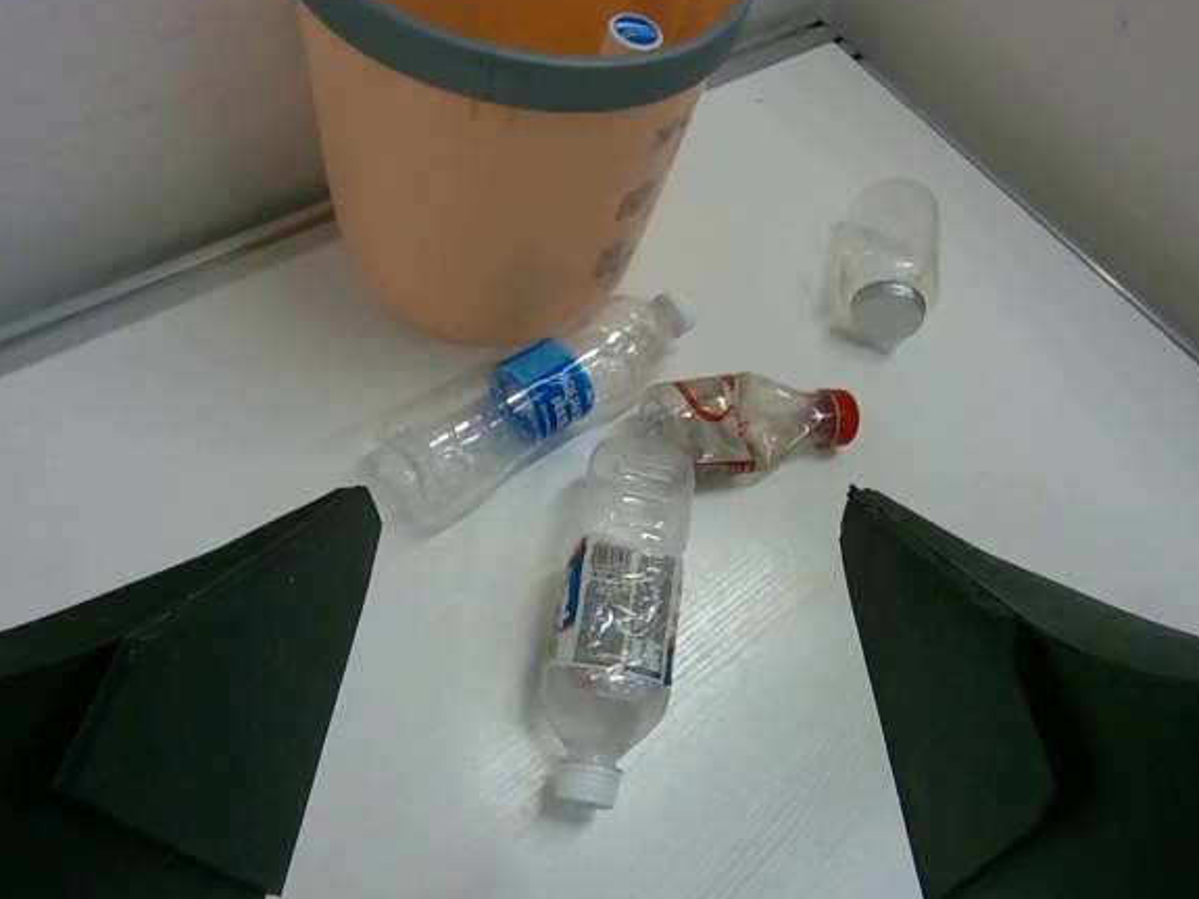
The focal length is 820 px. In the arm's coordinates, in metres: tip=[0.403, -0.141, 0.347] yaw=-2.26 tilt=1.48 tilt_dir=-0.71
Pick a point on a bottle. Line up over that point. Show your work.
Bottle: pixel (614, 645)
Spot straight below the gripper: (504, 803)
Gap right in the image ≈ 0.046 m
Gap up in the image ≈ 0.064 m
Image right, in the arm's axes = (cos(yaw), sin(yaw)) = (cos(-2.26), sin(-2.26)) = (-0.636, -0.772)
Image up, in the arm's axes = (-sin(yaw), cos(yaw)) = (0.772, -0.636)
Move = gap right × image right + gap up × image up = 0.046 × (-0.636, -0.772) + 0.064 × (0.772, -0.636) = (0.020, -0.076) m
Goal = tip + move = (0.403, -0.141) + (0.020, -0.076) = (0.423, -0.217) m
Distance to move = √(0.020² + (-0.076)²) = 0.079 m
Already lined up (within 0.02 m)? 0.079 ≥ 0.02, so no
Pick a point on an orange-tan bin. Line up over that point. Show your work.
Orange-tan bin: pixel (497, 153)
Spot straight below the gripper: (504, 803)
Gap right in the image ≈ -0.036 m
Gap up in the image ≈ 0.249 m
Image right, in the arm's axes = (cos(yaw), sin(yaw)) = (cos(-2.26), sin(-2.26)) = (-0.636, -0.772)
Image up, in the arm's axes = (-sin(yaw), cos(yaw)) = (0.772, -0.636)
Move = gap right × image right + gap up × image up = -0.036 × (-0.636, -0.772) + 0.249 × (0.772, -0.636) = (0.215, -0.131) m
Goal = tip + move = (0.403, -0.141) + (0.215, -0.131) = (0.618, -0.272) m
Distance to move = √(0.215² + (-0.131)²) = 0.252 m
Already lined up (within 0.02 m)? 0.252 ≥ 0.02, so no
